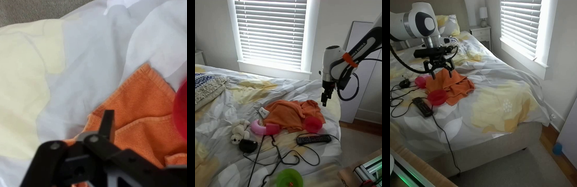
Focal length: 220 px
Which one is more in the foreground, the surface at (11, 17) or the surface at (84, 111)?
Options: the surface at (11, 17) | the surface at (84, 111)
the surface at (84, 111)
Please report the distance between the lens and the orange towel at (149, 128).
Options: 28.9 inches | 19.5 inches | 13.2 inches
13.2 inches
Camera-wise, the surface at (155, 23) or the surface at (29, 52), which is closer?
Options: the surface at (29, 52) | the surface at (155, 23)
the surface at (155, 23)
